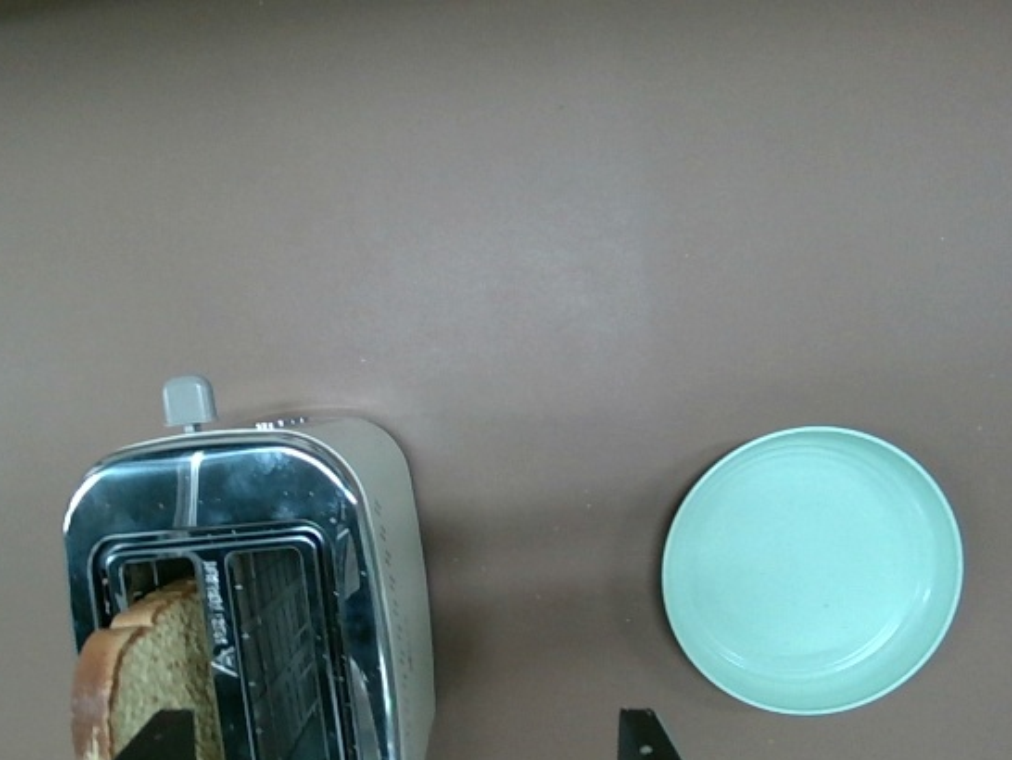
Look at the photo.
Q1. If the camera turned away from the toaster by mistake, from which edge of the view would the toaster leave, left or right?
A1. Left

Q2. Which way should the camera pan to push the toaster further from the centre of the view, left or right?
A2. Right

